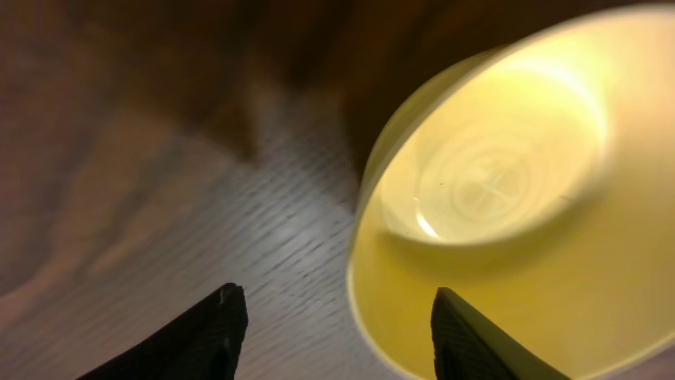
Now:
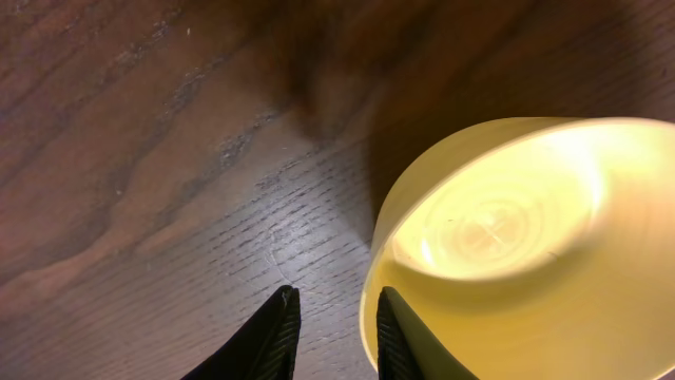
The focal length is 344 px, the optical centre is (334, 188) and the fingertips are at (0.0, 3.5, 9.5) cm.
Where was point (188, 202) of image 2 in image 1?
[132, 216]
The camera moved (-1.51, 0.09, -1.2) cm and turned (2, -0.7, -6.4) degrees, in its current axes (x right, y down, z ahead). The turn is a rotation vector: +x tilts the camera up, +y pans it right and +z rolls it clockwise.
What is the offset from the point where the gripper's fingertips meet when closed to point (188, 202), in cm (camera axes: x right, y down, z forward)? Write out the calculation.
In image 1: (132, 216)
Lens distortion: small
Without the rotation = (132, 216) rotated by (-2, 0.7, 6.4) degrees = (135, 205)
Shift in x = 135 - 188 = -53 px
Pixels from centre = 135 - 334 = -199 px
Depth = (focal length * move right - pixels from centre * move ahead) / shift = (344 * (-1.51) - (-199) * (-1.2)) / (-53) = (-519.44 - 238.8) / (-53) = -758.24 / (-53) = 14.3 cm
Right of the camera = (x - centre x) * depth / focal length = (188 - 334) * 14.3 / 344 = -6.1 cm
Down from the camera = (y - centre y) * depth / focal length = (202 - 188) * 14.3 / 344 = 0.6 cm
From the fingertips = (right, down, depth) - fingertips = (-6.1, 0.6, 14.3) - (0.0, 3.5, 9.5) = (-6.1, -2.9, 4.8) cm
Would closing now pinch that exact spot? no
